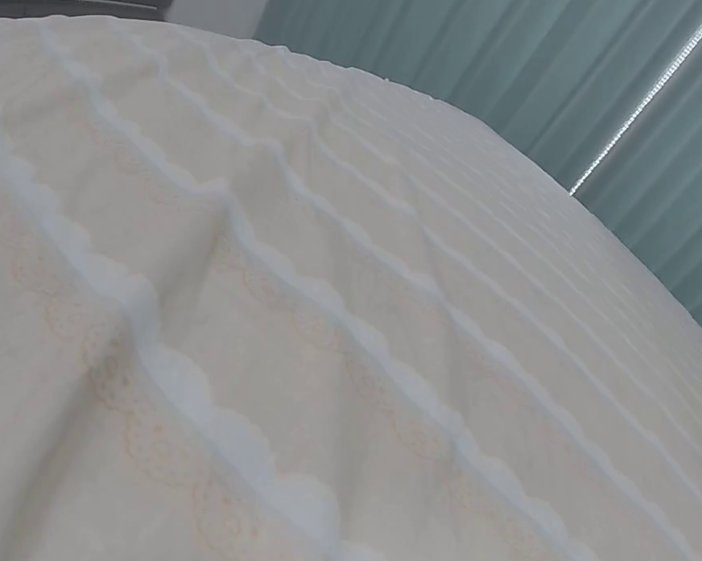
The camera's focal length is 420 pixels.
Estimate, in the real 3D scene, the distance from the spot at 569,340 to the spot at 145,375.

29.7 cm

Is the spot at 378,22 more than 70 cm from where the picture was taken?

yes

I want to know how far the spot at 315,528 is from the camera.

10.6 cm

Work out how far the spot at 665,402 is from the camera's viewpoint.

32.7 cm

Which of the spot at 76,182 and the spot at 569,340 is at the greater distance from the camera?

the spot at 569,340

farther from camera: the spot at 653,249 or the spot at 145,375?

the spot at 653,249

